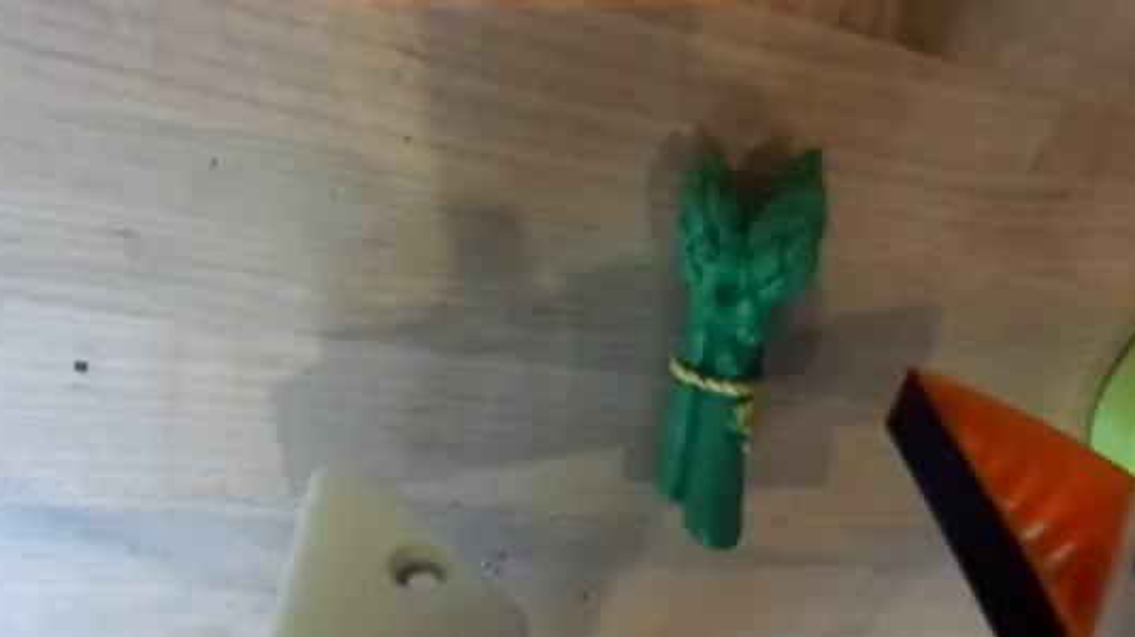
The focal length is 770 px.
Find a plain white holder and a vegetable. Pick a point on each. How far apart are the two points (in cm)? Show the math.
Plain white holder: pixel (384, 618), depth ≈ 10.6 cm
Vegetable: pixel (722, 339), depth ≈ 18.3 cm
Offset in the image plane ≈ 7.9 cm
Depth offset = 18.3 − 10.6 = 7.7 cm
Total distance = √(offset in the image plane² + depth offset²) = √(7.9² + 7.7²) = 11.0 cm
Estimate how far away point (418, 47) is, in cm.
15.8
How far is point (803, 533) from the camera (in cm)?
24.2
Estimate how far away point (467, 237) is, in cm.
17.6
